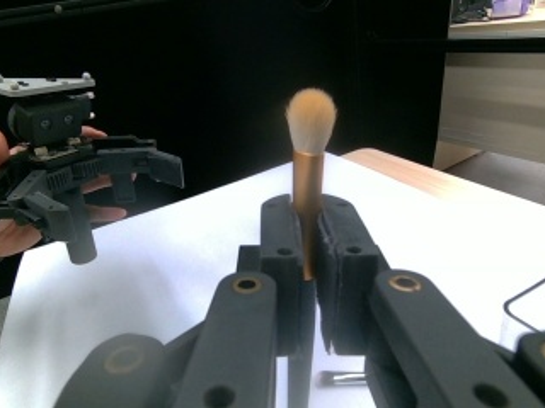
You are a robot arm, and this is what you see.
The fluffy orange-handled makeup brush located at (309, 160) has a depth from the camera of 0.091m.
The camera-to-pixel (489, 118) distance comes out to 1.500m.
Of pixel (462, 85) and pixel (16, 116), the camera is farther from pixel (462, 85).
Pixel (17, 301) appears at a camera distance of 0.416m.
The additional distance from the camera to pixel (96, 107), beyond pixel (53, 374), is 0.840m.
